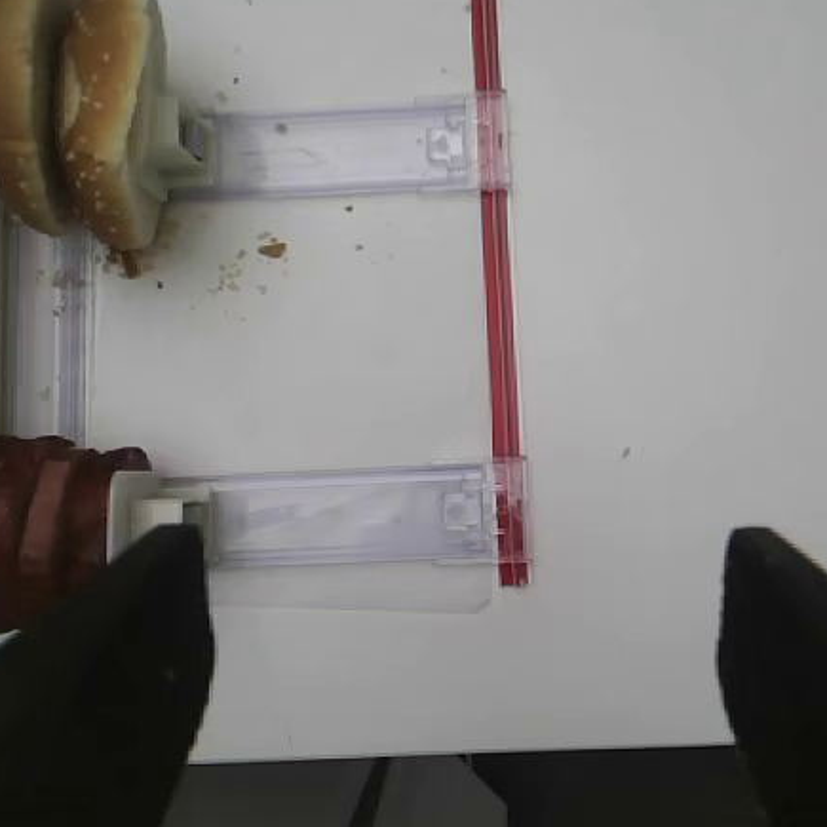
Along the gripper's pointing direction, the red strip lies ahead of the fingertips by 29 cm.
Relative to the jaws, the side-to-side position of the red strip is 1 cm to the right.
